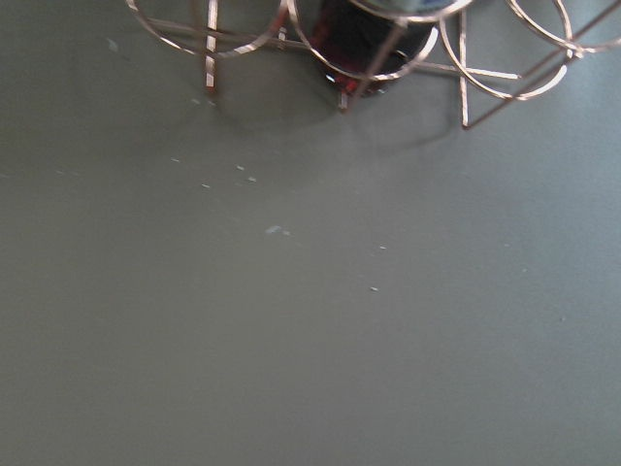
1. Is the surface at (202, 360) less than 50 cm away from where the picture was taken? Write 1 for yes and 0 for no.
1
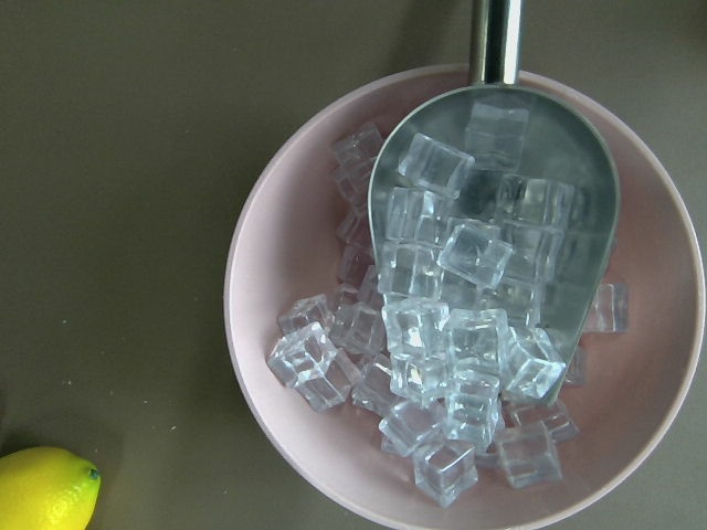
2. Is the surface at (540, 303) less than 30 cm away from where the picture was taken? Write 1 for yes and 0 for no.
1
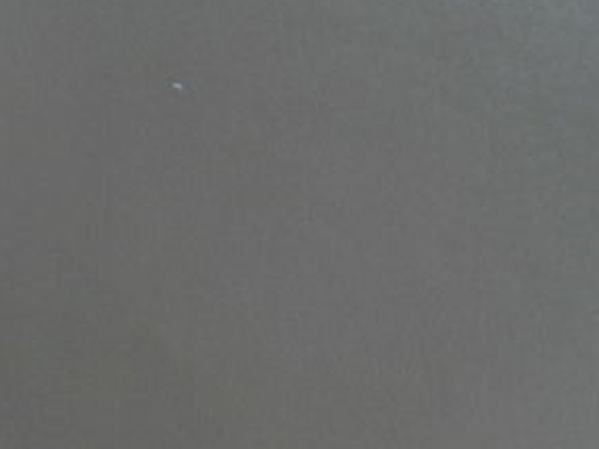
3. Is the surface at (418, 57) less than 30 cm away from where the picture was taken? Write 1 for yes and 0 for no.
1
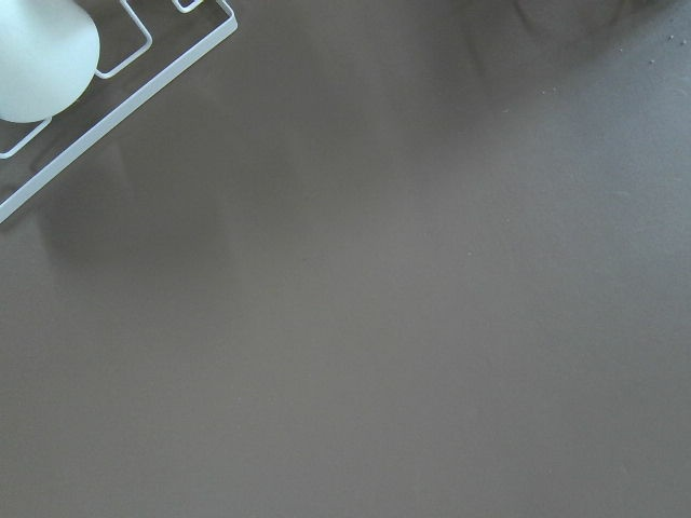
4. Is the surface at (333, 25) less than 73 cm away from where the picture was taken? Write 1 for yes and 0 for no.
1
